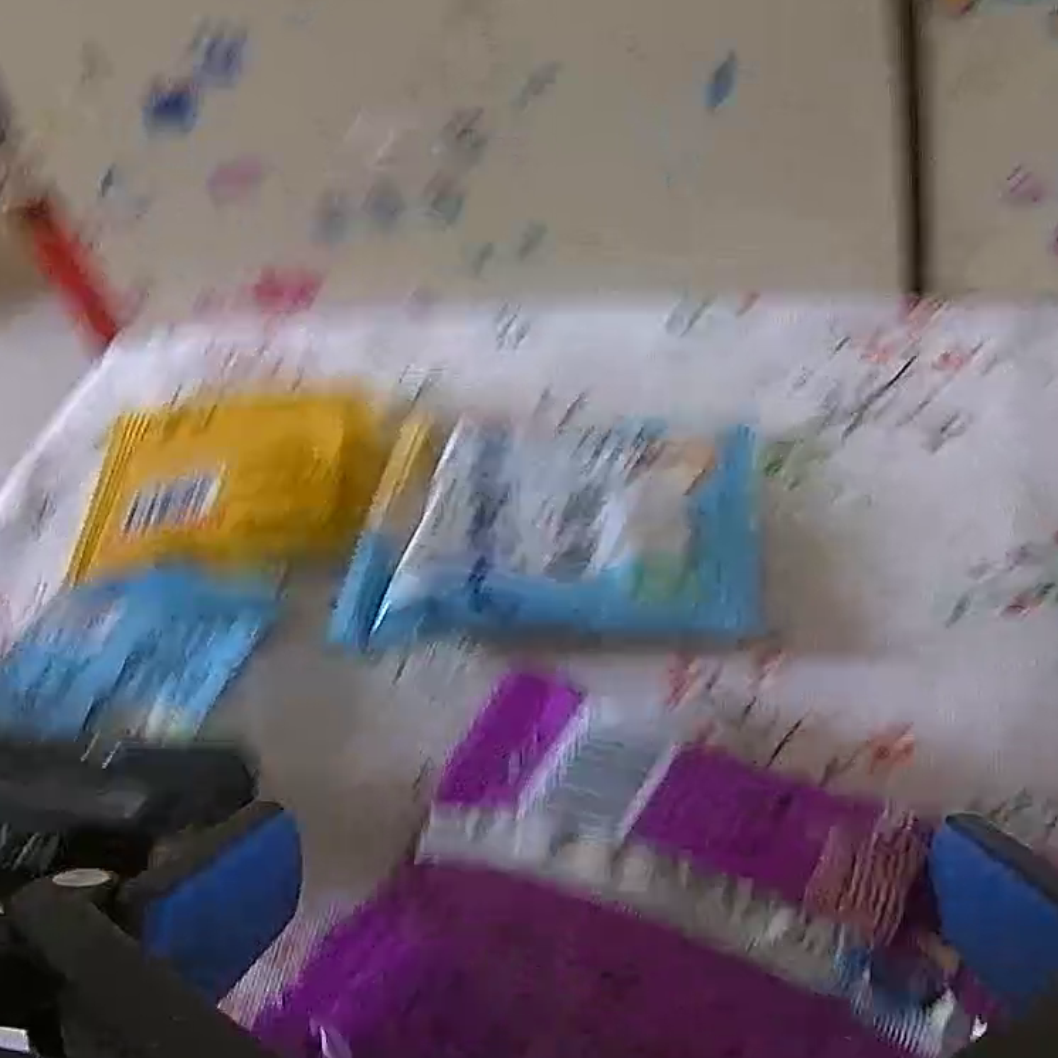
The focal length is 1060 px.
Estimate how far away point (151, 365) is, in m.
0.327
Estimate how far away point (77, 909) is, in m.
0.080
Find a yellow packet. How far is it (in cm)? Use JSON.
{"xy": [233, 481], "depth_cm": 25.5}
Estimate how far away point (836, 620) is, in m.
0.208
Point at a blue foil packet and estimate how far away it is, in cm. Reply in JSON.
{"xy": [501, 532], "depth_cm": 22.4}
